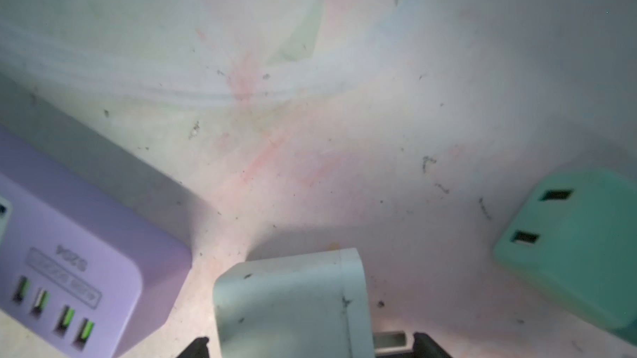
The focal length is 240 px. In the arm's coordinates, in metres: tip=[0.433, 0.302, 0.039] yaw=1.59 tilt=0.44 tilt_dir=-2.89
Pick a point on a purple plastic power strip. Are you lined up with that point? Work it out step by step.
Purple plastic power strip: at (87, 273)
Where the gripper would land: (306, 345)
Gap right in the picture ~ -0.088 m
Gap up in the picture ~ 0.027 m
Picture right, in the arm's axes = (cos(yaw), sin(yaw)) = (cos(1.59), sin(1.59)) = (-0.019, 1.000)
Picture up, in the arm's axes = (-sin(yaw), cos(yaw)) = (-1.000, -0.019)
Move = gap right * picture right + gap up * picture up = -0.088 * (-0.019, 1.000) + 0.027 * (-1.000, -0.019) = (-0.025, -0.089) m
New position = tip + move = (0.433, 0.302) + (-0.025, -0.089) = (0.408, 0.213) m
Distance to move = sqrt((-0.025)**2 + (-0.089)**2) = 0.092 m
Lined up (within 0.02 m)? 0.092 >= 0.02, so no
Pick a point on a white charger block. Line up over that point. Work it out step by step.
White charger block: at (291, 304)
Where the gripper would land: (306, 345)
Gap right in the picture ~ -0.005 m
Gap up in the picture ~ 0.020 m
Picture right, in the arm's axes = (cos(yaw), sin(yaw)) = (cos(1.59), sin(1.59)) = (-0.019, 1.000)
Picture up, in the arm's axes = (-sin(yaw), cos(yaw)) = (-1.000, -0.019)
Move = gap right * picture right + gap up * picture up = -0.005 * (-0.019, 1.000) + 0.020 * (-1.000, -0.019) = (-0.020, -0.005) m
New position = tip + move = (0.433, 0.302) + (-0.020, -0.005) = (0.413, 0.297) m
Distance to move = sqrt((-0.020)**2 + (-0.005)**2) = 0.021 m
Lined up before the move (within 0.02 m)? 0.021 >= 0.02, so no
